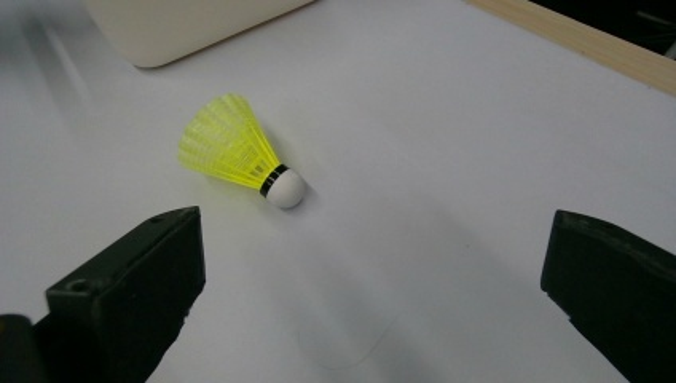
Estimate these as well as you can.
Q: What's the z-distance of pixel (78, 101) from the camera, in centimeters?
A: 32.3 centimeters.
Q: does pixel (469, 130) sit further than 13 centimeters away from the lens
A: Yep
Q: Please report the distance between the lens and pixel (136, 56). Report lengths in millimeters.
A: 324 millimeters from the camera.
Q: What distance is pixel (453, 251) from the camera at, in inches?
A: That's 8.6 inches.
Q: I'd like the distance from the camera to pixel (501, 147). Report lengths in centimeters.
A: 26.8 centimeters, roughly.
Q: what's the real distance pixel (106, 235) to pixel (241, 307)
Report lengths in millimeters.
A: 116 millimeters
